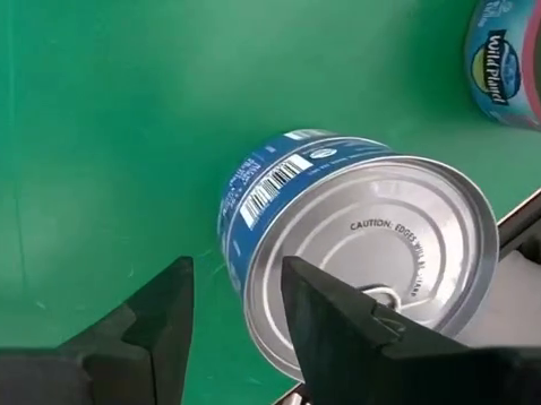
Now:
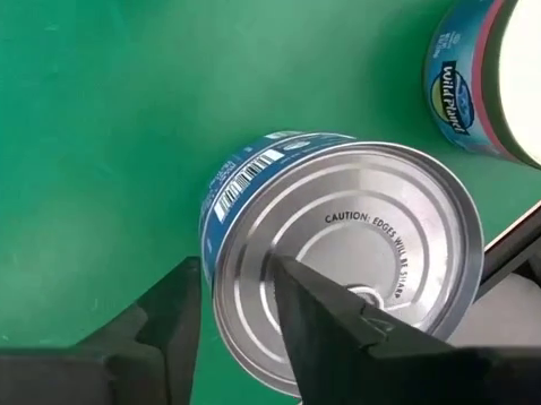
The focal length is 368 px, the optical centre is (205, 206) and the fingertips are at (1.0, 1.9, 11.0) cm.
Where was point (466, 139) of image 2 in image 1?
[504, 110]
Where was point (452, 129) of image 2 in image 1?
[489, 100]
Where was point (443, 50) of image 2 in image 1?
[490, 18]
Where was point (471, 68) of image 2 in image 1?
[523, 38]
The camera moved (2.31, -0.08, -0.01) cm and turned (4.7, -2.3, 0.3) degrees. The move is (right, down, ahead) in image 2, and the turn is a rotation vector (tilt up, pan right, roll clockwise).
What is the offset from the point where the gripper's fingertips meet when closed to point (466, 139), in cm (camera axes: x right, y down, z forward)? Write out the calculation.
Same point in image 1: (504, 110)
Lens distortion: small
Corrected for the turn = (504, 110) rotated by (-4.7, 2.3, -0.3) degrees = (523, 137)
Parallax in x = 523 - 466 = 57 px
Pixels from centre = 523 - 205 = 318 px
Depth = (focal length × move right - pixels from centre × move ahead) / parallax = (368 × 2.31 - 318 × (-0.01)) / 57 = (850.08 - (-3.18)) / 57 = 853.26 / 57 = 15.0 cm
Right of the camera ≈ 10.8 cm
Down from the camera ≈ -2.8 cm
Offset = (right, down, depth) - fingertips = (10.8, -2.8, 15.0) - (1.0, 1.9, 11.0) = (9.8, -4.7, 4.0) cm
Would the fingertips close on that exact spot? no
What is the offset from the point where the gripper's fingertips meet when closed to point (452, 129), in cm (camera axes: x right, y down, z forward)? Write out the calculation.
Same point in image 1: (489, 100)
Lens distortion: small
Corrected for the turn = (489, 100) rotated by (-4.7, 2.3, -0.3) degrees = (507, 128)
Parallax in x = 507 - 452 = 55 px
Pixels from centre = 507 - 205 = 302 px
Depth = (focal length × move right - pixels from centre × move ahead) / parallax = (368 × 2.31 - 302 × (-0.01)) / 55 = (850.08 - (-3.02)) / 55 = 853.1 / 55 = 15.5 cm
Right of the camera = (x - centre x) × depth / focal length = (452 - 205) × 15.5 / 368 = 10.4 cm
Down from the camera = (y - centre y) × depth / focal length = (129 - 206) × 15.5 / 368 = -3.2 cm
Offset = (right, down, depth) - fingertips = (10.4, -3.2, 15.5) - (1.0, 1.9, 11.0) = (9.4, -5.1, 4.5) cm
Would the fingertips close on that exact spot? no
